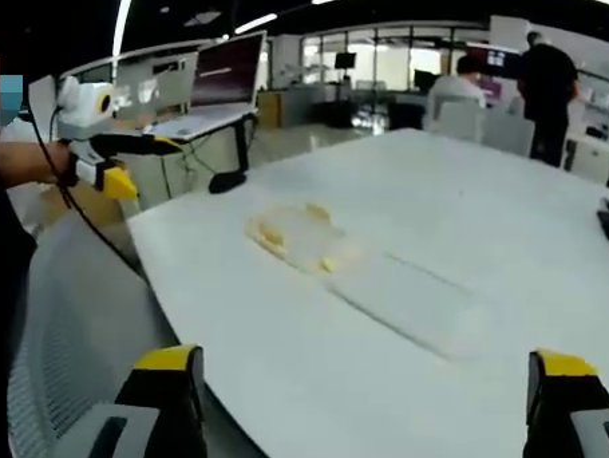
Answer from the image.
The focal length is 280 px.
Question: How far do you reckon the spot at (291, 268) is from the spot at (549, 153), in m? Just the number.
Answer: 2.52

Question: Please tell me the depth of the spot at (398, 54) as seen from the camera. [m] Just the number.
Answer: 4.88

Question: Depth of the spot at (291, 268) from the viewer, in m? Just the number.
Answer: 0.39

